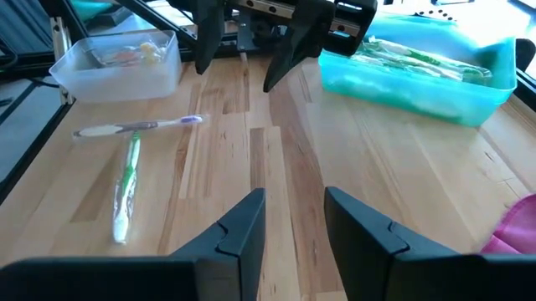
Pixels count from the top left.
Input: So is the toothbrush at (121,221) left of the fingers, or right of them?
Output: left
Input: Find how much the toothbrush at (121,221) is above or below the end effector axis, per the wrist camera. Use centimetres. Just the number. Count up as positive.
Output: -12.2
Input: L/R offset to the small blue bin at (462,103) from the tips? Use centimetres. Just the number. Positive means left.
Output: -23.4
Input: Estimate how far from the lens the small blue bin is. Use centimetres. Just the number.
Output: 35.1
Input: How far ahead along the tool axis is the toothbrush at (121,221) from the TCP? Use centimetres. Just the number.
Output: 15.4
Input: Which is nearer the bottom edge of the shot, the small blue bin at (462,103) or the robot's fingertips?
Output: the robot's fingertips
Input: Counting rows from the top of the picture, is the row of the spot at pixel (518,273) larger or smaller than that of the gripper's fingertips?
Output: larger
